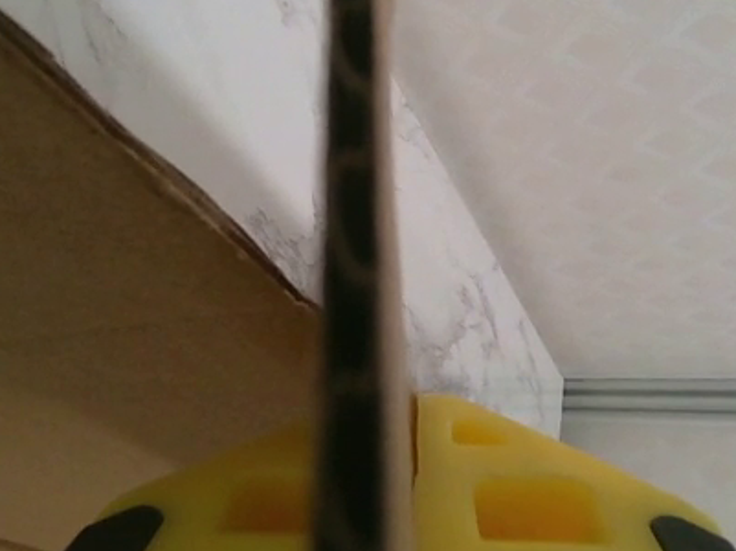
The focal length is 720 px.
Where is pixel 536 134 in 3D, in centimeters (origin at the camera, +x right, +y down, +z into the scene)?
(12.4, -10.3, 51.6)

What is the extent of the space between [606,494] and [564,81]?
0.437m

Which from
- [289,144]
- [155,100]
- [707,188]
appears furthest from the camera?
[707,188]

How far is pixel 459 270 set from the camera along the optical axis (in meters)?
0.550

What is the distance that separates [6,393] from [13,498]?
0.031m

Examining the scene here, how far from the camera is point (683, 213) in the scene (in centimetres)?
55.3

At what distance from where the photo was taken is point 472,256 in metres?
0.577

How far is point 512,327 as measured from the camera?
661 mm

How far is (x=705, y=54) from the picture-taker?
1.369 ft

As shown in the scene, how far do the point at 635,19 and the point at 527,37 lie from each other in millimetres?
67

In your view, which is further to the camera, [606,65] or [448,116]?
[448,116]

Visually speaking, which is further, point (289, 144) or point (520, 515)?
point (289, 144)

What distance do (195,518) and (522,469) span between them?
3.2 centimetres

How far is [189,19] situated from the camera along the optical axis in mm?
293

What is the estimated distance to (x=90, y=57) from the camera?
248mm

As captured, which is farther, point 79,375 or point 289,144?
point 289,144

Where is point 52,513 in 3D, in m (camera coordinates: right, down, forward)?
(-0.098, 0.074, 0.234)

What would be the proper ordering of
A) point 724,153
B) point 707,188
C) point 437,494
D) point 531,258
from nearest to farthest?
point 437,494 → point 724,153 → point 707,188 → point 531,258

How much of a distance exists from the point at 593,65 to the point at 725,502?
0.522 metres

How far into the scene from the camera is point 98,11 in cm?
25.1

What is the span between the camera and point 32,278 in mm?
230

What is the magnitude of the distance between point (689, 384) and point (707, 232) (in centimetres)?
29.2

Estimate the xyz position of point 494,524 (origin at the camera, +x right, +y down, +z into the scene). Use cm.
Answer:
(1.3, 2.5, 7.4)
